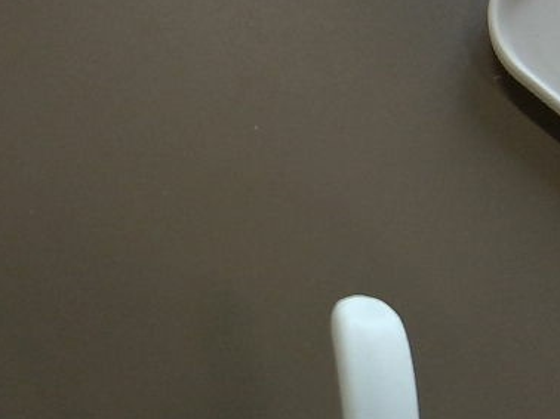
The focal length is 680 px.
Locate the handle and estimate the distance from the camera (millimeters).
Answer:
(377, 409), 127 millimeters

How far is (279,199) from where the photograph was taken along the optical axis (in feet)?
0.843

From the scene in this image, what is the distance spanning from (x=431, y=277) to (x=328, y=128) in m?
0.069

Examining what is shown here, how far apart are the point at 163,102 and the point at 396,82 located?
0.304 feet

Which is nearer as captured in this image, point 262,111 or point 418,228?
point 418,228

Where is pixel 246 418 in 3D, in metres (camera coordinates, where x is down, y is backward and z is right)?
(0.070, -0.237, -0.011)

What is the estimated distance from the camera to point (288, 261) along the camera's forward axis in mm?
250

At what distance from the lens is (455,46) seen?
0.865 feet

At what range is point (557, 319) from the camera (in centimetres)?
23.1

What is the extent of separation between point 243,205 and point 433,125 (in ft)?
0.256

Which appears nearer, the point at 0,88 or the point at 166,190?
the point at 166,190

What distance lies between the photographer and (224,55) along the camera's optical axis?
0.277 meters

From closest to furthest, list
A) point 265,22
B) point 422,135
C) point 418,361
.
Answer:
point 418,361 → point 422,135 → point 265,22

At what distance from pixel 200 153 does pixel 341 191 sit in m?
0.057

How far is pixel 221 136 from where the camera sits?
0.267 meters

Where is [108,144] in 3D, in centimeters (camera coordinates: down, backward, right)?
(-2.6, -27.3, -6.7)

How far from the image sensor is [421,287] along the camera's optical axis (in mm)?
241

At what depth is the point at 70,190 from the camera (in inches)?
10.62
